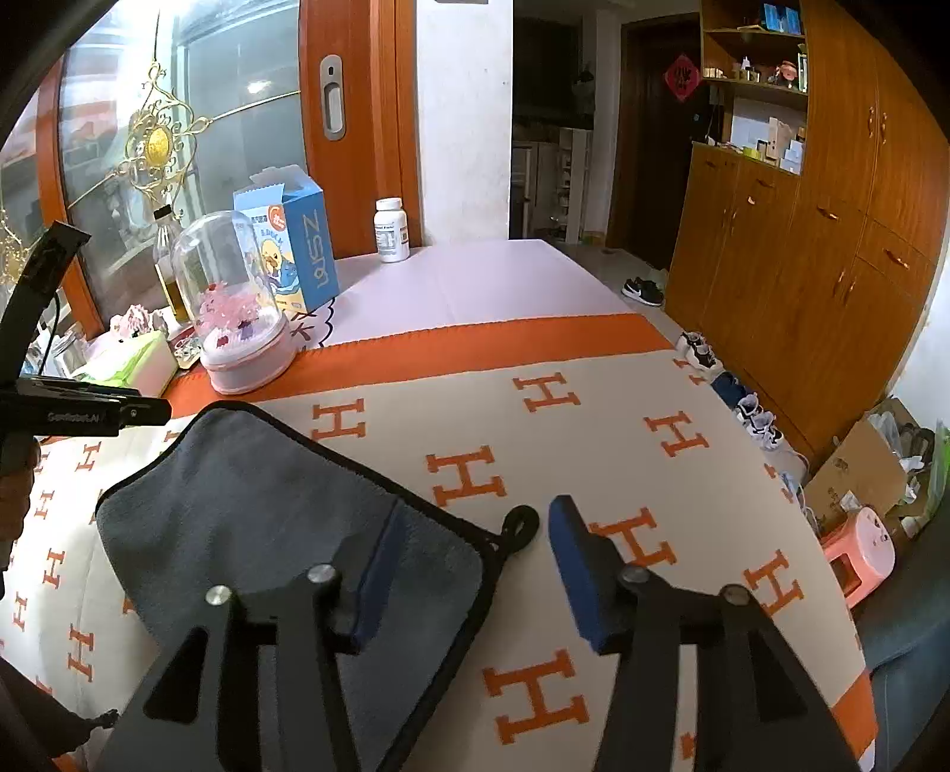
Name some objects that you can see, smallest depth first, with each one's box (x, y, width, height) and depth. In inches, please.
- gray cloth: [97, 406, 389, 364], 8.2 in
- glass dome: [173, 211, 112, 156], 10.0 in
- cardboard box: [233, 165, 107, 148], 12.8 in
- white bottle: [374, 197, 35, 65], 19.4 in
- wooden cabinet: [666, 143, 75, 187], 49.4 in
- shoe: [734, 393, 30, 32], 50.0 in
- wooden cabinet: [700, 160, 98, 202], 57.5 in
- shoe: [685, 343, 38, 31], 60.4 in
- shoe: [676, 331, 30, 24], 63.1 in
- shoe: [622, 277, 42, 30], 80.0 in

